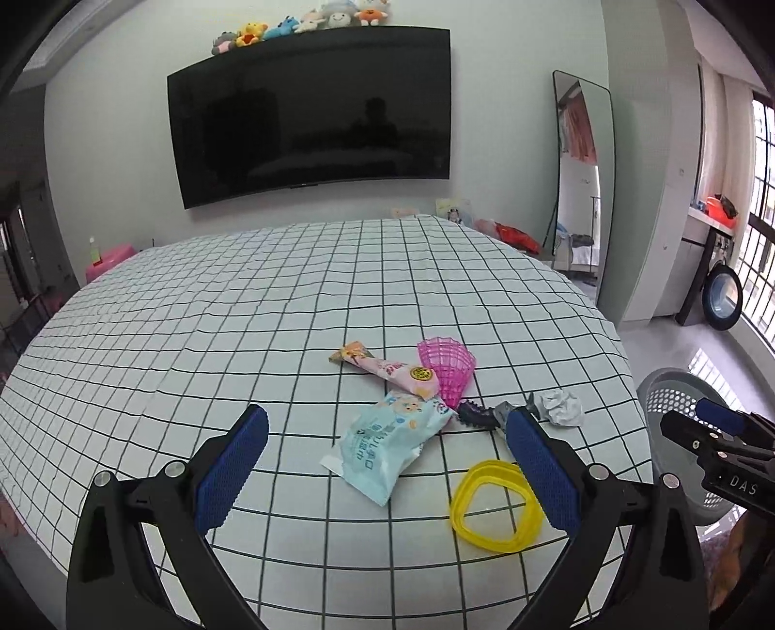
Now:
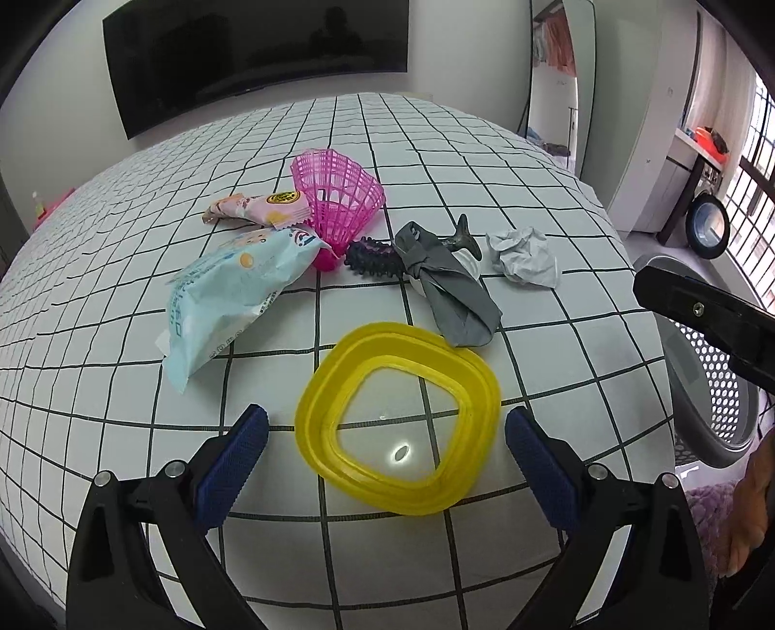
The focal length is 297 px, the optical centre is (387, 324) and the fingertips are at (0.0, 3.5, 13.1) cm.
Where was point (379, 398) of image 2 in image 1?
[484, 499]
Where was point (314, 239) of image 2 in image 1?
[449, 410]
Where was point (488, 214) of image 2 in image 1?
[539, 371]
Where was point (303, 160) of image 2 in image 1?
[431, 344]
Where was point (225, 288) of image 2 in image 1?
[401, 441]
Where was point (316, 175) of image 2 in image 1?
[441, 358]
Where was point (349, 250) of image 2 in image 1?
[459, 408]
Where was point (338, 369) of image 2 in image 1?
[466, 485]
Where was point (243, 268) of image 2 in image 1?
[411, 429]
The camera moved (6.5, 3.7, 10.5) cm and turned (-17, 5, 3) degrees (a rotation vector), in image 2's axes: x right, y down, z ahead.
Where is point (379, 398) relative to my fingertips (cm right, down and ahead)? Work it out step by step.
Match in image 1: (484, 499)
Lens distortion: too large to triangulate
Depth by eye ~ 12.5 cm
Right of the camera = (x - centre x) * depth / focal length = (379 - 387) * 12.5 / 297 = -0.3 cm
Down from the camera = (y - centre y) * depth / focal length = (398 - 324) * 12.5 / 297 = 3.1 cm
Offset = (right, down, depth) - fingertips = (-0.3, 3.1, 12.5) - (0.0, 3.5, 13.1) = (-0.3, -0.4, -0.6) cm
If I closed now, would that point be between the fingertips? yes
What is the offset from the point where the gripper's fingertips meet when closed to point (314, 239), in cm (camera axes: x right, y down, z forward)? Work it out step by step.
Match in image 1: (449, 410)
Lens distortion: small
Without the rotation = (449, 410) rotated by (17, -5, -3) degrees = (422, 317)
Disparity in x = 422 - 314 = 108 px
Pixels from centre = 422 - 387 = 35 px
Depth = (focal length * move right - pixels from centre * move ahead) / disparity = (297 * 6.5 - 35 * 10.5) / 108 = (1930.5 - 367.5) / 108 = 1563 / 108 = 14.5 cm
Right of the camera ~ -3.7 cm
Down from the camera ~ -4.3 cm
Offset = (right, down, depth) - fingertips = (-3.7, -4.3, 14.5) - (0.0, 3.5, 13.1) = (-3.7, -7.8, 1.4) cm
If I closed now, would that point be between the fingertips? no
